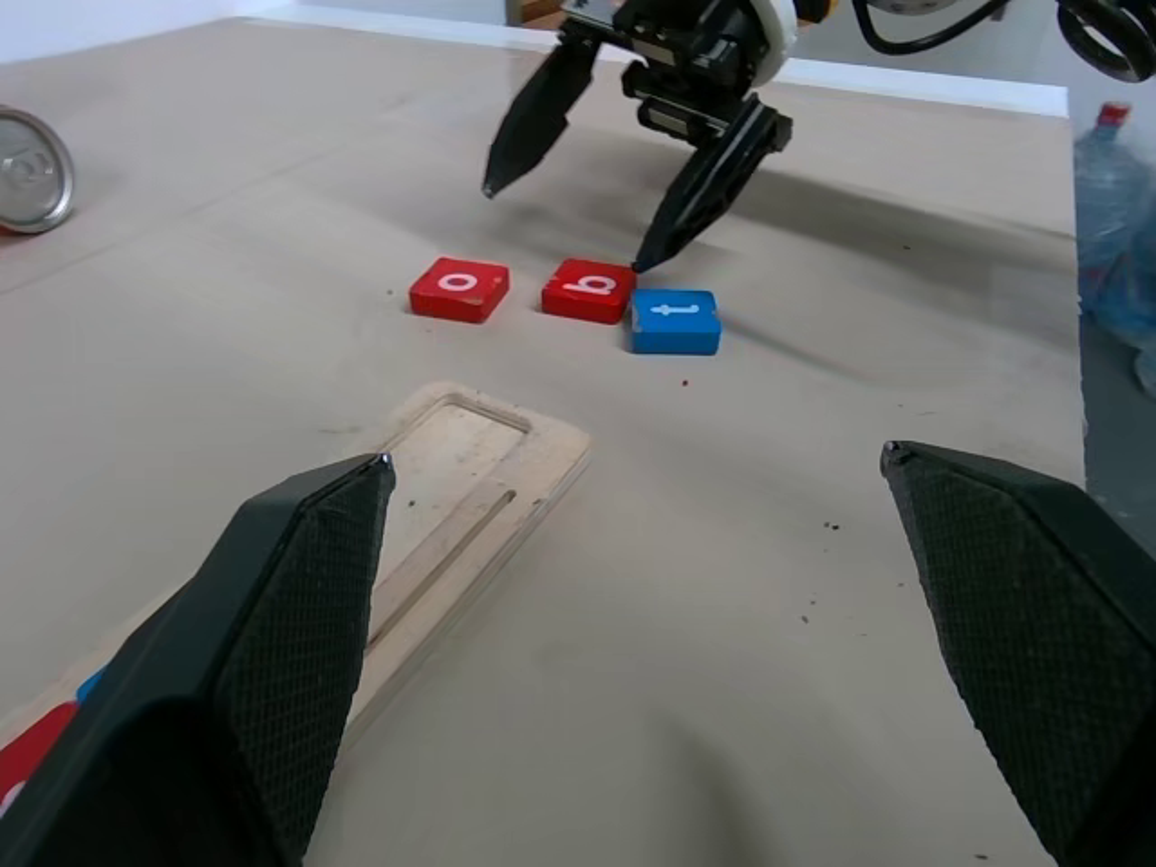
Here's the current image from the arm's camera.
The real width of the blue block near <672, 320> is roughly 30 millimetres.
